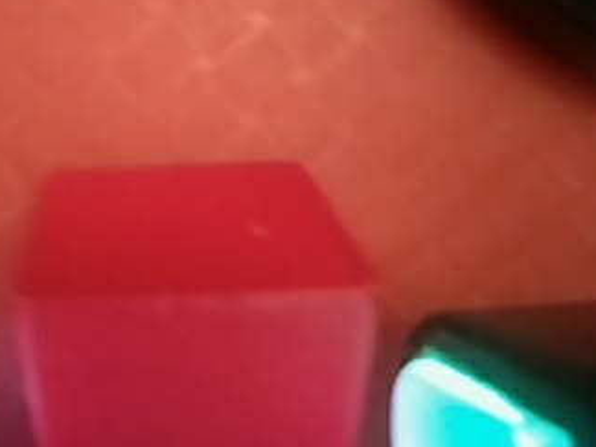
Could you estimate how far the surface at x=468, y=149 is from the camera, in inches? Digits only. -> 3.0
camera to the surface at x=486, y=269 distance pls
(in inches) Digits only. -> 3.1
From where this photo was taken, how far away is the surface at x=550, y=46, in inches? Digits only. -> 3.1
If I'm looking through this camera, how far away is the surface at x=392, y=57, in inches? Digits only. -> 2.9
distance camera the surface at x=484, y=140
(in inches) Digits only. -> 3.0
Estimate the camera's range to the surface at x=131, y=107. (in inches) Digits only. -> 2.6
